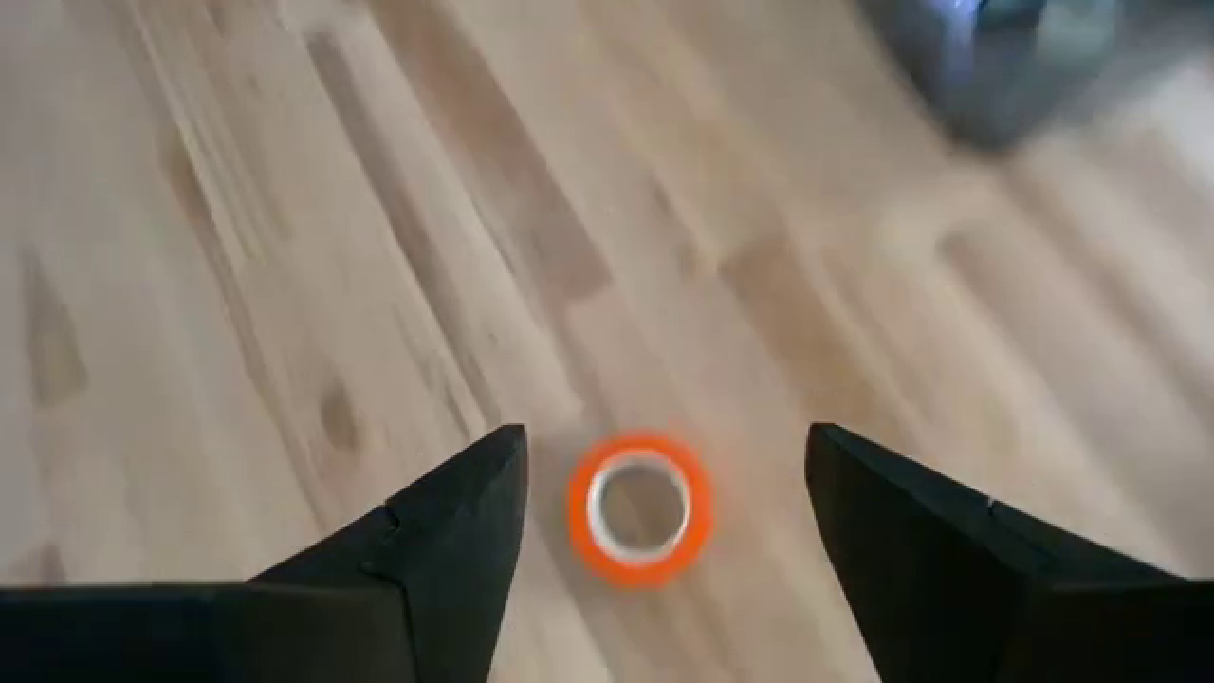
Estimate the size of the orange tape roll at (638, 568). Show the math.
Actual size ≈ 6.0 cm
Edge pixels: (640, 433), (640, 585)
Size in pixels = 585 - 433 = 152 px
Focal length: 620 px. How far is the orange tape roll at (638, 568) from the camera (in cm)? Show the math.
Distance from the camera = focal length × actual size / size in pixels = 620 × 6.0 / 152 = 24.5 cm
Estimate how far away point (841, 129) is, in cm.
30.8
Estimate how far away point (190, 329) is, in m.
0.330
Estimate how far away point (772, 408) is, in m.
0.280
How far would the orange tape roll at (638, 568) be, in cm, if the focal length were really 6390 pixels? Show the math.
Distance from the camera = focal length × actual size / size in pixels = 6390 × 6.0 / 152 = 252.2 cm
